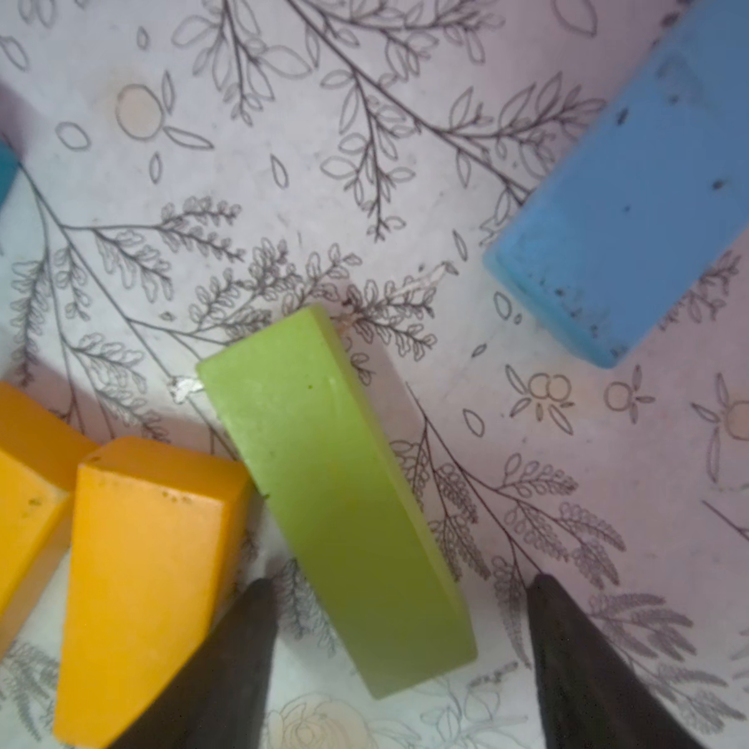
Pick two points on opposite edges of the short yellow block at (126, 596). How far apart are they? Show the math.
True span: about 2.9 cm
Endpoints: (68, 583), (215, 616)
Span in the image = sqrt((215 - 68)^2 + (616 - 583)^2) = 151 px
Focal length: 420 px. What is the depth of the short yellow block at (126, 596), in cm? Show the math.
Distance from the camera = focal length * true span / span in the image = 420 * 2.9 / 151 = 8.1 cm
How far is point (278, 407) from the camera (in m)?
0.077
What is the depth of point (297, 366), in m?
0.075
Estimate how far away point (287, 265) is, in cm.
8.4
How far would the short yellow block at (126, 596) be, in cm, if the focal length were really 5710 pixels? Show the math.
Distance from the camera = focal length * true span / span in the image = 5710 * 2.9 / 151 = 109.7 cm
